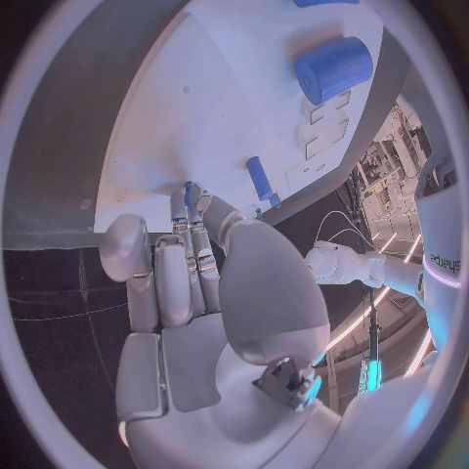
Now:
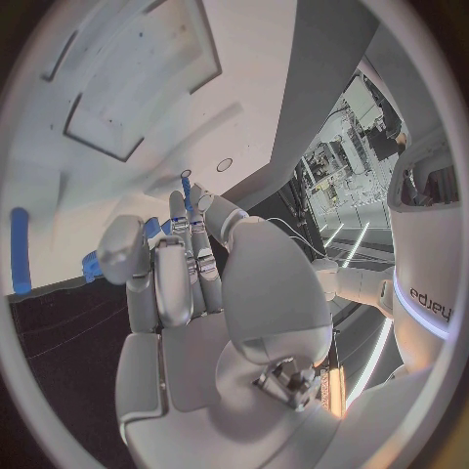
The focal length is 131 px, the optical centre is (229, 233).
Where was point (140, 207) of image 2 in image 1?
[277, 184]
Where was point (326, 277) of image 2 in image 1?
[375, 267]
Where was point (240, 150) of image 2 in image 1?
[328, 159]
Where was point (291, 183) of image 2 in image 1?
[347, 183]
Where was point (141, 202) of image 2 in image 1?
[280, 181]
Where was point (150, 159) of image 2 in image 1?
[300, 159]
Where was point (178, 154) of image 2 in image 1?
[309, 159]
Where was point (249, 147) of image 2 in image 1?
[332, 157]
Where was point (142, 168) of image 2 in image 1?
[294, 162]
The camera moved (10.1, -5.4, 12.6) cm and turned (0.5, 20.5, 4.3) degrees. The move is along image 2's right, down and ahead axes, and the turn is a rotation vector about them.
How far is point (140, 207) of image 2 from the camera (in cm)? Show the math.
Same point in image 1: (277, 184)
Lens distortion: too large to triangulate
Estimated depth ~ 12.9 cm
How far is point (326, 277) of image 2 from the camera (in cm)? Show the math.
Same point in image 1: (375, 267)
Lens distortion: too large to triangulate
Estimated depth ~ 35.4 cm
